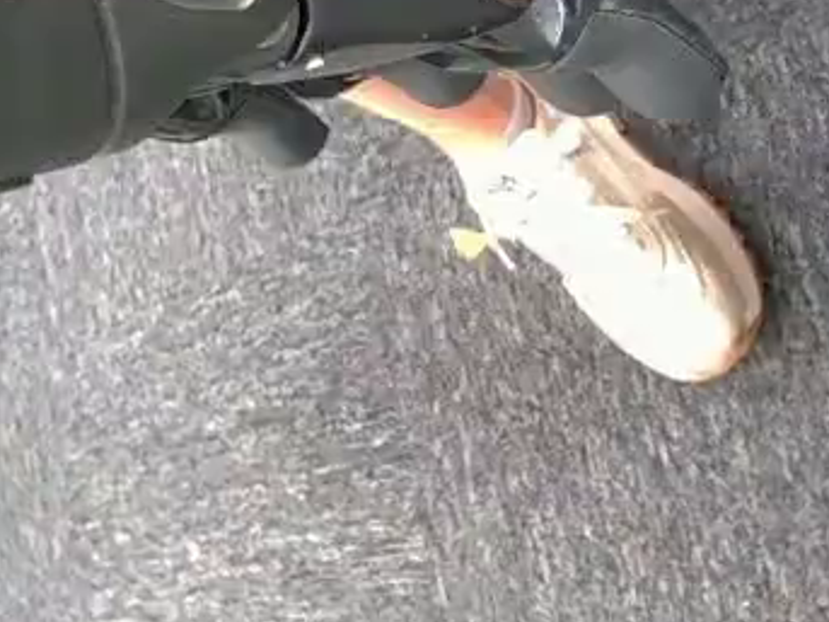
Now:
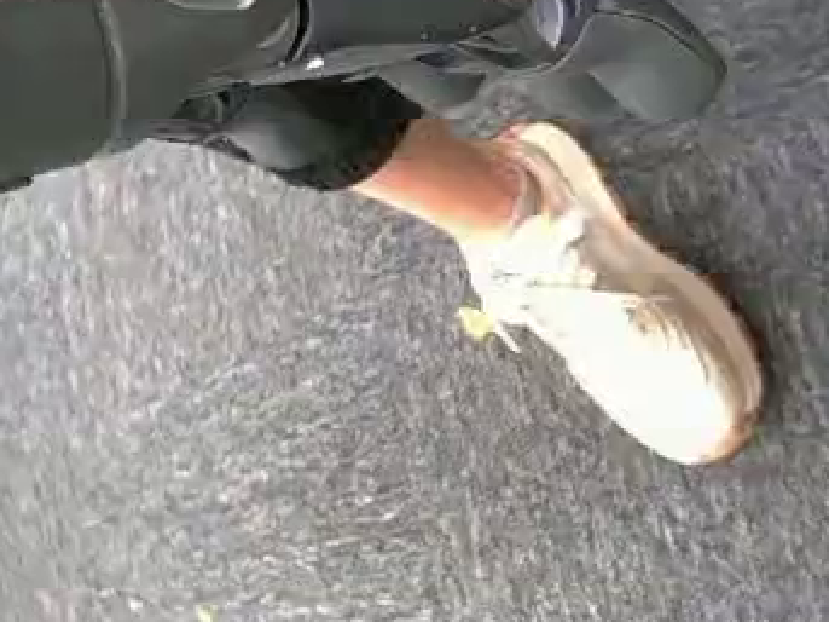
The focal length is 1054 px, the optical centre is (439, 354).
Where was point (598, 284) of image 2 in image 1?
[595, 197]
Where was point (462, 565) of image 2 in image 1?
[455, 489]
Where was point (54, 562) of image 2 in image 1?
[37, 496]
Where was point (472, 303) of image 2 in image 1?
[466, 221]
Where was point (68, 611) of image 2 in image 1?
[54, 544]
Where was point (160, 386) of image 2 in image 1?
[142, 315]
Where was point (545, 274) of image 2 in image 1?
[542, 188]
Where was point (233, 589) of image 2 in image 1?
[221, 519]
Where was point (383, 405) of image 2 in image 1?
[371, 329]
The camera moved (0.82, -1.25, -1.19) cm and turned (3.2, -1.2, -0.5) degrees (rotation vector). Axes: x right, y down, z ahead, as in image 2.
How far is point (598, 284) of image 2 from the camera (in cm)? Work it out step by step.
In image 1: (595, 197)
Lens distortion: small
Corrected for the turn = (595, 197) rotated by (-3.2, 1.2, 0.5) degrees = (618, 258)
Shift in y = 258 - 284 = -26 px
Pixels from centre = 258 - 354 = -96 px
Depth = (focal length * move down - pixels from centre * move ahead) / shift = (1054 * (-1.25) - (-96) * (-1.19)) / (-26) = (-1317.5 - 114.24) / (-26) = -1431.74 / (-26) = 55.1 cm
